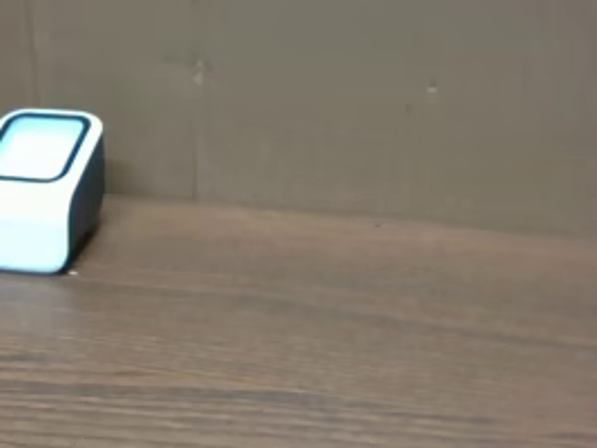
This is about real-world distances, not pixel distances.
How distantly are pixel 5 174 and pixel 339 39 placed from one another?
0.899 ft

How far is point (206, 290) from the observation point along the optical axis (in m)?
0.504

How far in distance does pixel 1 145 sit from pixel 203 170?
17.5cm

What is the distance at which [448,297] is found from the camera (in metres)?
0.518

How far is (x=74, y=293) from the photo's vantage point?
48.9cm

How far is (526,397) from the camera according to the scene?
1.378 ft

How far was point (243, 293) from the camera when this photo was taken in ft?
1.652

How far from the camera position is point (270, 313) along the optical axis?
0.484 metres

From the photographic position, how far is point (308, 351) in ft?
1.465

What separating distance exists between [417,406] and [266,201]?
0.906ft

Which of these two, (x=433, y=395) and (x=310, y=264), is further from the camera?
(x=310, y=264)

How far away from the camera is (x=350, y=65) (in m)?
0.579

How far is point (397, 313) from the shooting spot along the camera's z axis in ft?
1.623

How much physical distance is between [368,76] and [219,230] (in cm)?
17.1

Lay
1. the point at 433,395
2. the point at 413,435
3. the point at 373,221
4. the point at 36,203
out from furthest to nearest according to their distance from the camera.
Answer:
the point at 373,221, the point at 36,203, the point at 433,395, the point at 413,435

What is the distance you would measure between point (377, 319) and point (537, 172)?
204 millimetres

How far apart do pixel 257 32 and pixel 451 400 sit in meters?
0.322

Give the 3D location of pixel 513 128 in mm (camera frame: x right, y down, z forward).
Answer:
(165, -74, 584)

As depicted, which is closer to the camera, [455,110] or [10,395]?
[10,395]

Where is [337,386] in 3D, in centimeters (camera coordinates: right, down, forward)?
(2.1, 9.3, 41.6)

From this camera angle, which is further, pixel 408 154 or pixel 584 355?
pixel 408 154

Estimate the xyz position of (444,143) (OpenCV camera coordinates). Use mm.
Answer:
(115, -64, 595)

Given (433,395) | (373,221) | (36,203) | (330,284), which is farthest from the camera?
(373,221)
